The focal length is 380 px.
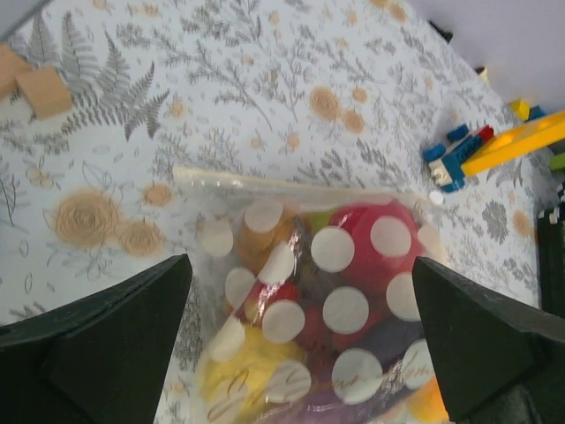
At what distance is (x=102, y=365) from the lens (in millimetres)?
88

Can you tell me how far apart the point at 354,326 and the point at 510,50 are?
53.9cm

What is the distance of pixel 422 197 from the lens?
1.509ft

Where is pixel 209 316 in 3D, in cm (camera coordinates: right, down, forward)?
(-6.0, 8.7, 31.9)

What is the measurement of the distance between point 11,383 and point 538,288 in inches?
24.87

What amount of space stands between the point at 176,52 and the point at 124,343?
1.054 feet

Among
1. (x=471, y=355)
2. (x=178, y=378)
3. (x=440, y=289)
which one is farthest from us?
(x=178, y=378)

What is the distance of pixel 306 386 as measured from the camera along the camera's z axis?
0.208 m

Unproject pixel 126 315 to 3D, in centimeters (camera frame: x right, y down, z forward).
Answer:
(-4.0, 2.6, 9.8)

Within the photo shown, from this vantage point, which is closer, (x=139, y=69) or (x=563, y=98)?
(x=139, y=69)

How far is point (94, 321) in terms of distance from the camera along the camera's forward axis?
84 millimetres

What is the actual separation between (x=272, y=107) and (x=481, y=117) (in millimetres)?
352

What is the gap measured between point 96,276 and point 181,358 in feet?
0.295

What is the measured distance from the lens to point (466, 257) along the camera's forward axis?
475mm

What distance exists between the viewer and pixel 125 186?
0.313 m

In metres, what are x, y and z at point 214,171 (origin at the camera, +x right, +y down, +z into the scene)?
(-0.061, -0.036, 0.349)

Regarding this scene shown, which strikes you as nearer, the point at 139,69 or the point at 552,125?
the point at 139,69

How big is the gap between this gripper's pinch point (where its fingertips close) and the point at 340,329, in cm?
7.9

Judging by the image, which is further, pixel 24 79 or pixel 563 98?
pixel 563 98

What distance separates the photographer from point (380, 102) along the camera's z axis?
0.462 meters

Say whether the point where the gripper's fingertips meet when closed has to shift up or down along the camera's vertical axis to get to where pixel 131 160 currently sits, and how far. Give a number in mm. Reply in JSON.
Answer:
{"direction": "up", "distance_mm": 63}

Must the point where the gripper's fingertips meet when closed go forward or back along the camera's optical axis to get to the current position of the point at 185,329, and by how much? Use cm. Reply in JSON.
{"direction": "forward", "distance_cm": 16.0}

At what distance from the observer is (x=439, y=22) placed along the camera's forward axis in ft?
1.809

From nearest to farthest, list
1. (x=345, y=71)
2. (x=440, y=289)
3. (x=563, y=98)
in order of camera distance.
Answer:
1. (x=440, y=289)
2. (x=345, y=71)
3. (x=563, y=98)

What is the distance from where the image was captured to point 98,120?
1.032 feet

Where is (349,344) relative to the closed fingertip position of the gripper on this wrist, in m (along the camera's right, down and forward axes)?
(0.030, 0.053, 0.059)

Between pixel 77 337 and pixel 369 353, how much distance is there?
0.165 metres
